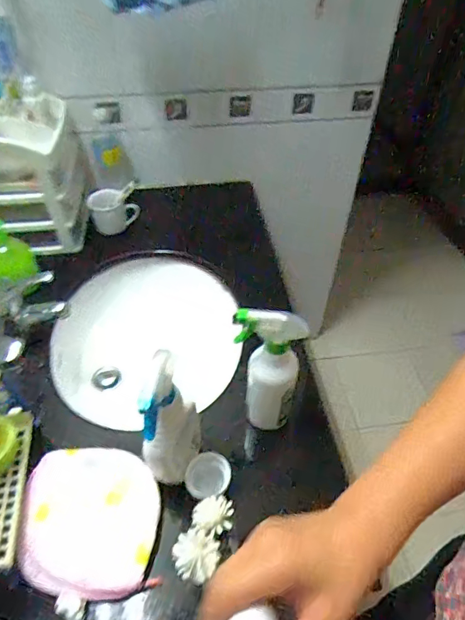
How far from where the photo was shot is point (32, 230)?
0.893 meters

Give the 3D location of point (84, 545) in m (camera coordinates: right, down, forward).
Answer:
(-0.188, 0.299, 0.548)

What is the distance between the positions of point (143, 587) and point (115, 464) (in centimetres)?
15.8

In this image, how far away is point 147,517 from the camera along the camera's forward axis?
0.573 m

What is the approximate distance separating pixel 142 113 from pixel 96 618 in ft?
3.176

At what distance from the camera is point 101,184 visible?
1.092 m

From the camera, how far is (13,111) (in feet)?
2.805

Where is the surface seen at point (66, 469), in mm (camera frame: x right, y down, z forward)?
(-234, 225, 608)

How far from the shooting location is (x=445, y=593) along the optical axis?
32.2cm

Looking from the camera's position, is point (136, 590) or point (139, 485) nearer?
point (136, 590)

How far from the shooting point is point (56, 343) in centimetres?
89.4

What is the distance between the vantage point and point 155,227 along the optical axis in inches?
40.62

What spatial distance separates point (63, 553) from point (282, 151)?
40.87 inches

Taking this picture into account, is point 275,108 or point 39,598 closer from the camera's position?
point 39,598

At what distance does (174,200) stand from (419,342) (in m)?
1.334

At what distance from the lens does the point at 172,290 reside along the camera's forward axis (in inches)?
38.37

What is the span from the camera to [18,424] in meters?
0.618

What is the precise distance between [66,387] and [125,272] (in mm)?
275

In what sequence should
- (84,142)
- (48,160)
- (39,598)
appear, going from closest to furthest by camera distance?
(39,598), (48,160), (84,142)

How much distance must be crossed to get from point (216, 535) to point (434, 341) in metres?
1.603

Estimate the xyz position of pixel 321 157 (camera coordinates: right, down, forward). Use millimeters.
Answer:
(249, -428, 1219)

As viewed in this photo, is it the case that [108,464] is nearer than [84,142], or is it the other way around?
[108,464]

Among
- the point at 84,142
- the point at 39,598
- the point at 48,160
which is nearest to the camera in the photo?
the point at 39,598
